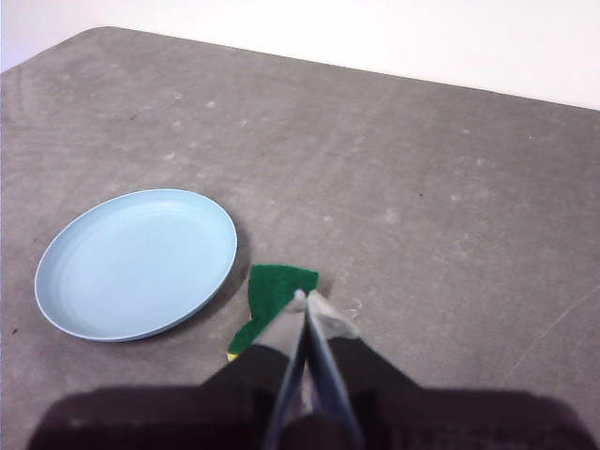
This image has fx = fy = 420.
The plate @ (x=135, y=262) is it farther from camera than the sponge @ (x=274, y=296)?
yes
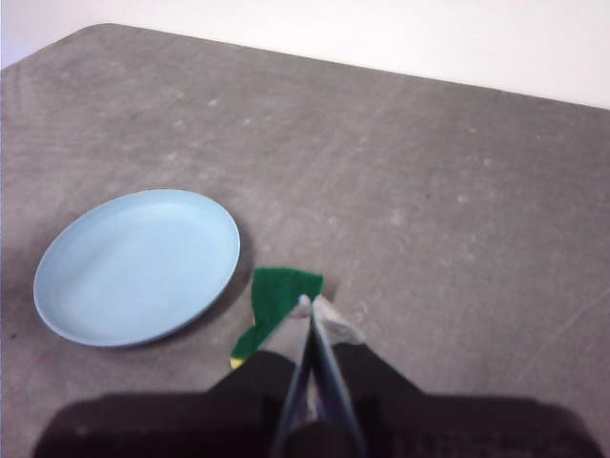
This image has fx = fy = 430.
The surface at (x=457, y=43) is it farther from camera than the plate @ (x=139, y=261)?
yes
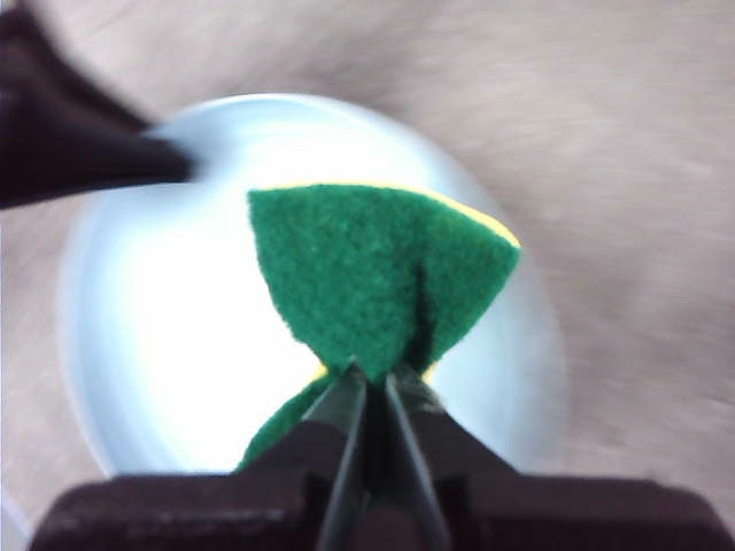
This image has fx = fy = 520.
The plate @ (x=148, y=332) is it farther from camera than the surface at (x=670, y=349)?
yes
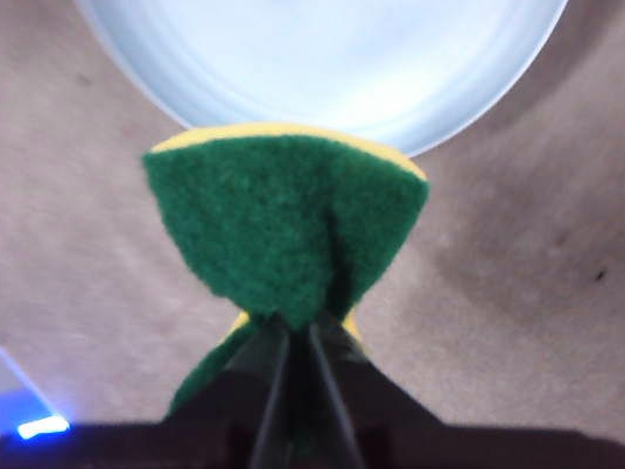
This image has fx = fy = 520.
The plate @ (x=325, y=37) is it farther from camera than the cloth @ (x=285, y=229)?
yes
